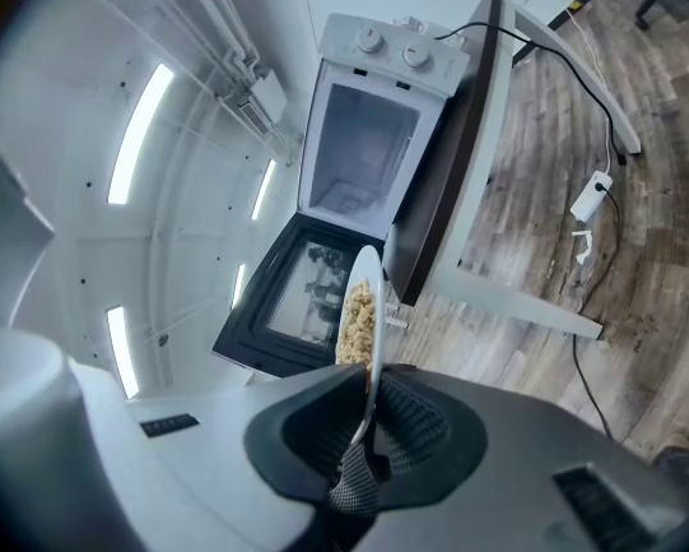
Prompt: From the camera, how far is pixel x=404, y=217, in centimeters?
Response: approx. 38.6cm

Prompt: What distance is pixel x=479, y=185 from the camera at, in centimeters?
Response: approx. 23.1cm

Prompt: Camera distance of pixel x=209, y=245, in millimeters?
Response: approx. 3308mm

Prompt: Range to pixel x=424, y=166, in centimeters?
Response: approx. 32.9cm

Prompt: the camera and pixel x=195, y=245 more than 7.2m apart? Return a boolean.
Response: false

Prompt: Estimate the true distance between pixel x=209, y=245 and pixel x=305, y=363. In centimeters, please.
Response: approx. 399.4cm

